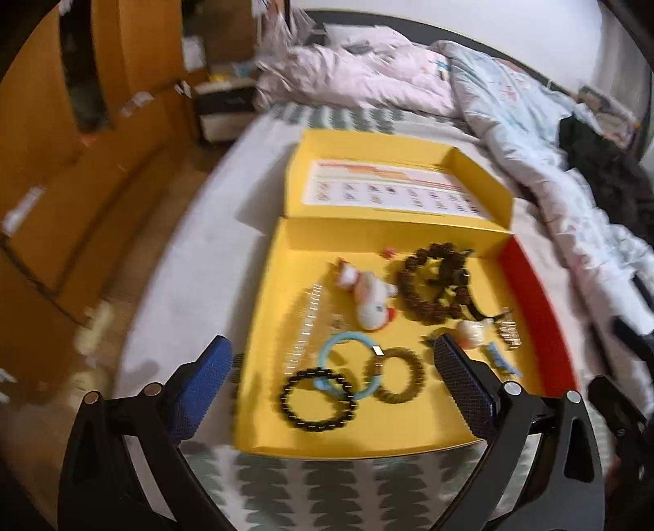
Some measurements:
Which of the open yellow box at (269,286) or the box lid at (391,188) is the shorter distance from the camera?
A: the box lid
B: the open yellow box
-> B
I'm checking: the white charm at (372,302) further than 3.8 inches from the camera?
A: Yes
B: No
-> A
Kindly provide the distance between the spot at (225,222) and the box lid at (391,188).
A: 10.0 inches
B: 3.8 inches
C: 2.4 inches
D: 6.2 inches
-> A
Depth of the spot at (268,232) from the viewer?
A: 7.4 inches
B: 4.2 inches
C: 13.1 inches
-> C
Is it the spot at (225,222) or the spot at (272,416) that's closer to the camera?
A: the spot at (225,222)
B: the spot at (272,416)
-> B
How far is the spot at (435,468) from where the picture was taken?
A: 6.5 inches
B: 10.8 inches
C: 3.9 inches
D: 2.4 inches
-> A
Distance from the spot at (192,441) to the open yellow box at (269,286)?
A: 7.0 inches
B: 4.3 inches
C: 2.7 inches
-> A
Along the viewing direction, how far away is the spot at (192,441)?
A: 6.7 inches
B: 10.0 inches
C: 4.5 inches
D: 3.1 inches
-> A
